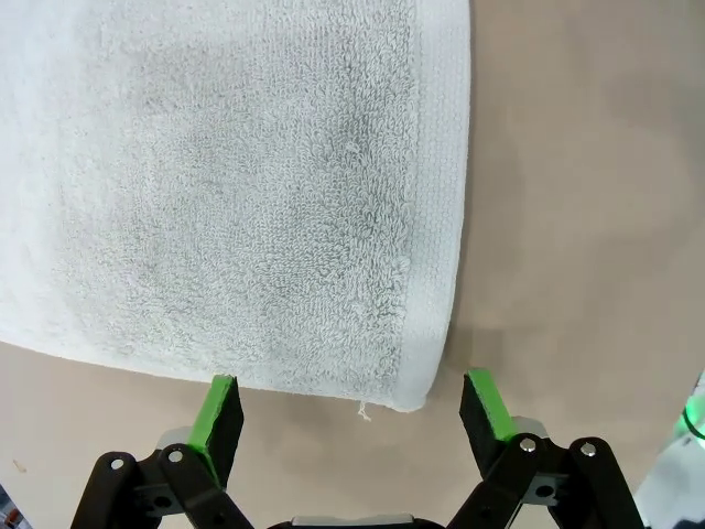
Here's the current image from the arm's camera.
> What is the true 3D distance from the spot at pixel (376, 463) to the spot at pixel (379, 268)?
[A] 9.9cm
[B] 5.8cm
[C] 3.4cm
[A] 9.9cm
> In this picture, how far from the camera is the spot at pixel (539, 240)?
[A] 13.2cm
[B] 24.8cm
[A] 13.2cm
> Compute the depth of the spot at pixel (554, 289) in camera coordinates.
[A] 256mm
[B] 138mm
[B] 138mm
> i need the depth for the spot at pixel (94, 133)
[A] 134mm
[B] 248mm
[A] 134mm
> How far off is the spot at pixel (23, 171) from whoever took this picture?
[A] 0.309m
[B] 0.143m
[B] 0.143m
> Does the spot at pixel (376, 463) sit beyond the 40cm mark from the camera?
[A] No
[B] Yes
[A] No
